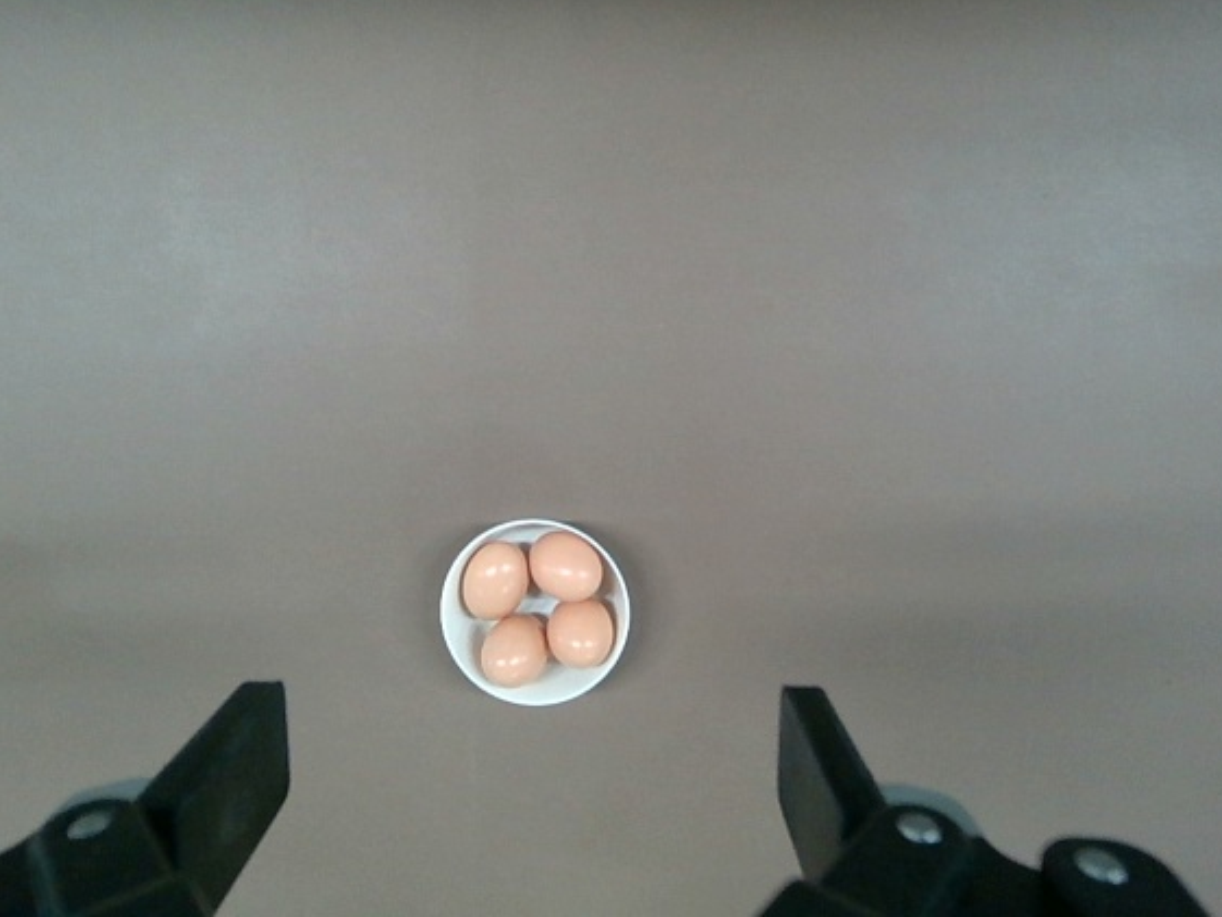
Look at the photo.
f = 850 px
Could the robot's hand less easily wrap fully around the egg near (495,573) than around the bowl near (563,682)?
a) yes
b) no
-> b
If the arm's fingers were set just wide enough for the bowl near (563,682), would they be too wide for the egg near (495,573)?
a) yes
b) no
-> a
